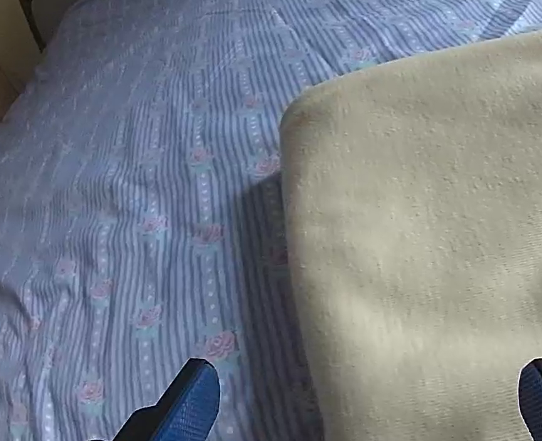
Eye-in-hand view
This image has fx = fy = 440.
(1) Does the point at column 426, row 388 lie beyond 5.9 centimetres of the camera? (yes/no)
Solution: yes
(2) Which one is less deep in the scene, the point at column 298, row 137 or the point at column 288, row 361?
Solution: point at column 288, row 361
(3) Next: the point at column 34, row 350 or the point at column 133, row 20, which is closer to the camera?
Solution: point at column 34, row 350
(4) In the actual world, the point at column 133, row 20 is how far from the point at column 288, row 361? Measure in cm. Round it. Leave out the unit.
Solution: 94
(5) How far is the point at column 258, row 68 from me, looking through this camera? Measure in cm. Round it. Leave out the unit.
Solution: 42
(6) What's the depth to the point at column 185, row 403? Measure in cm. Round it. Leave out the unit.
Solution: 9
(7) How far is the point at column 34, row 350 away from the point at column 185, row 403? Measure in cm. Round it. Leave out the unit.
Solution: 30
